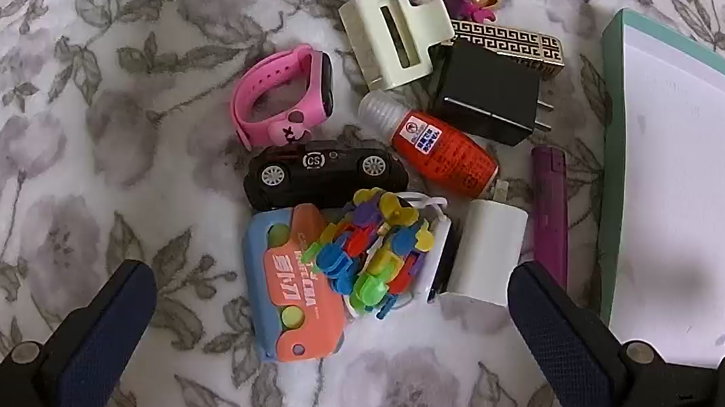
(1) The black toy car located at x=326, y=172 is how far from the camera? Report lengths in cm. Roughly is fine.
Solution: Around 18cm.
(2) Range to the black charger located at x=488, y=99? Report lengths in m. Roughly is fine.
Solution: Around 0.19m.
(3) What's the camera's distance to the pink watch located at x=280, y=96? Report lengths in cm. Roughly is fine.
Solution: Around 23cm.
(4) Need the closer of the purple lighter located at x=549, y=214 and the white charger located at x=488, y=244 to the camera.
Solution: The white charger.
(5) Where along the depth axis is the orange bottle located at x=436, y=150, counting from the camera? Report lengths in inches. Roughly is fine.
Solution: Around 8in.
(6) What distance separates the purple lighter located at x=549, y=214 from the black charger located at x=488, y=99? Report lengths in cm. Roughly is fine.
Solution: Around 7cm.
